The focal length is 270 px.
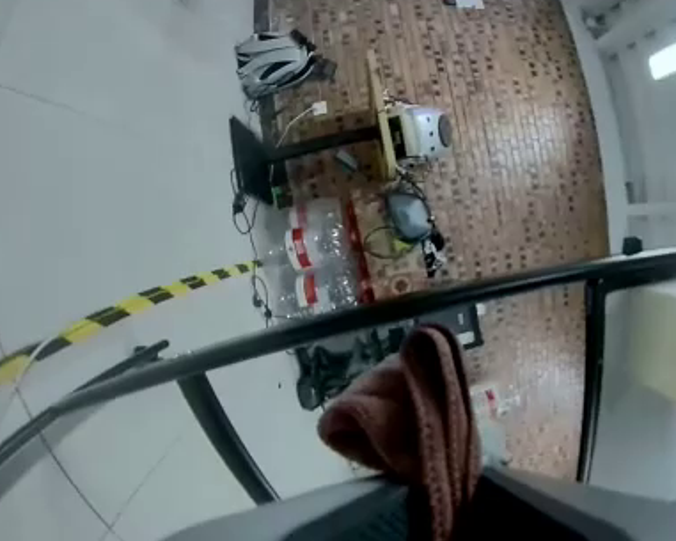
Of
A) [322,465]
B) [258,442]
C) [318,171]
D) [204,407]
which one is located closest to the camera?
[204,407]

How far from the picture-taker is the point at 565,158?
1.538 meters

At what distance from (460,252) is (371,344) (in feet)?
2.860

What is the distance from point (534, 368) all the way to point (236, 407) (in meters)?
2.021

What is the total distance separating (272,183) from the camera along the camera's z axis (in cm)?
182.5

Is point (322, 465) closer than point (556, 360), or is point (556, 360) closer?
point (322, 465)

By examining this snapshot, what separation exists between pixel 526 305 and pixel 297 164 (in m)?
1.834

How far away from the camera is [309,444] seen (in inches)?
45.87

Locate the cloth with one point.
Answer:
(430, 419)

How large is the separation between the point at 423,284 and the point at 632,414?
115.1 centimetres

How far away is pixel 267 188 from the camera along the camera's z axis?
1.764 m

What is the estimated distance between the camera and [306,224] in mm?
1527

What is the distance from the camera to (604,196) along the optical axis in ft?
4.858

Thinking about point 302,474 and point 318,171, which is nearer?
point 302,474

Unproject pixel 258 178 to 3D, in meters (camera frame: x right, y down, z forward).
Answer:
(-0.465, -0.525, 1.649)

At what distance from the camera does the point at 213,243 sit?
109.4 cm

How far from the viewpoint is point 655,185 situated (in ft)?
3.821

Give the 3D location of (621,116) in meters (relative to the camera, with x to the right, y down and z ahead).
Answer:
(2.124, -1.547, 1.395)
